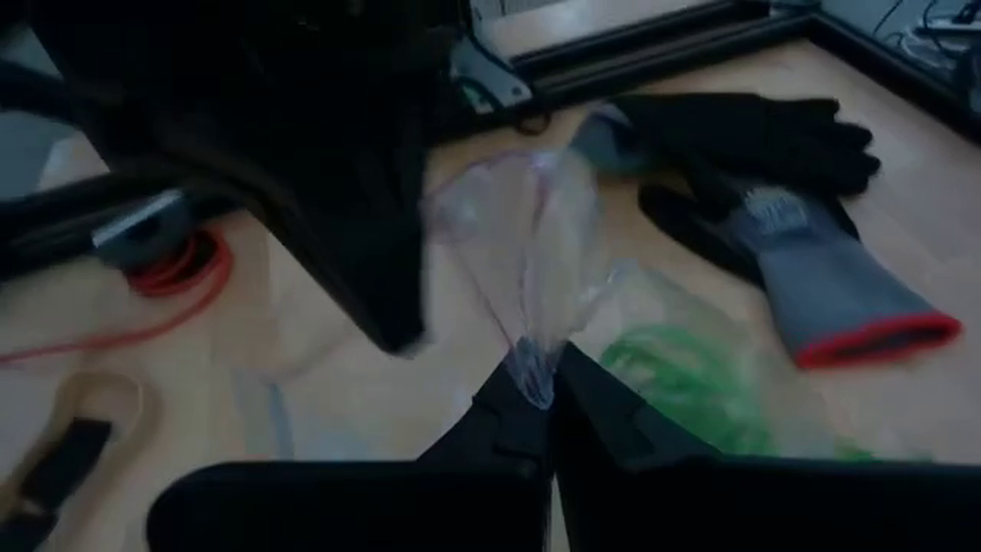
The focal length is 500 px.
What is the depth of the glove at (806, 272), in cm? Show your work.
True span ≈ 16.6 cm
Edge pixels: (687, 155), (892, 357)
Span in the image = √((892 − 687)² + (357 − 155)²) = 288 px
Depth = focal length × true span / span in the image = 500 × 16.6 / 288 = 28.8 cm
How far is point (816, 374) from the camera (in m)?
0.270
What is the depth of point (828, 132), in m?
0.346
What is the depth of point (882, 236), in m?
0.322
